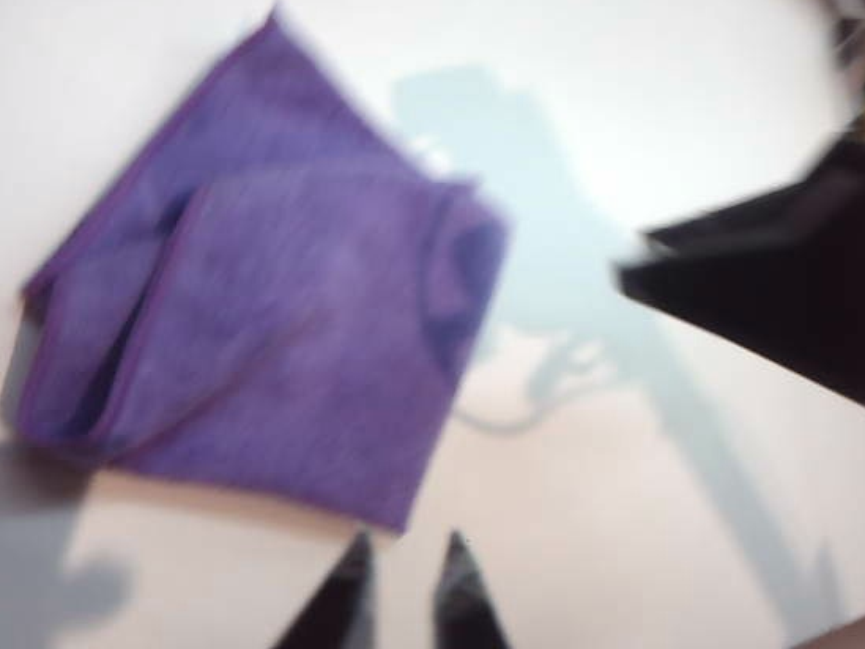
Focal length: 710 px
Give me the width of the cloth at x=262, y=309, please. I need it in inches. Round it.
6 inches
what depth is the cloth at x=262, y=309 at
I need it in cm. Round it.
24 centimetres
